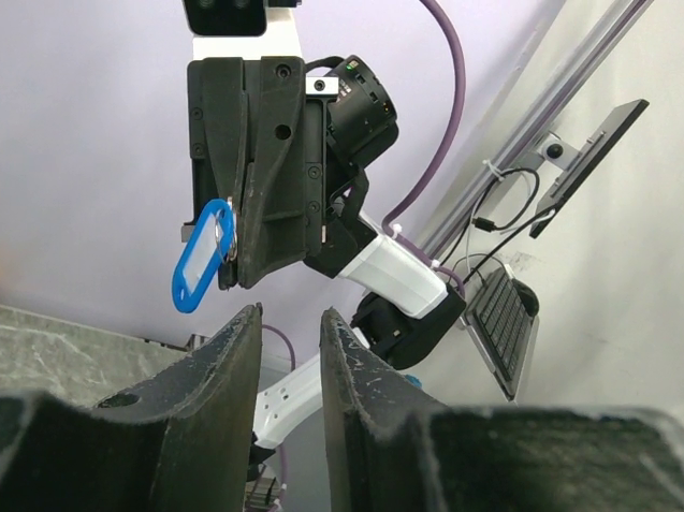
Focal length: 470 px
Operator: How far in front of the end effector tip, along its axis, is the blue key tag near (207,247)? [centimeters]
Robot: 2.6 cm.
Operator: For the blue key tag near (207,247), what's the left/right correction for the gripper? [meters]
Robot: Roughly 0.030 m to the left.
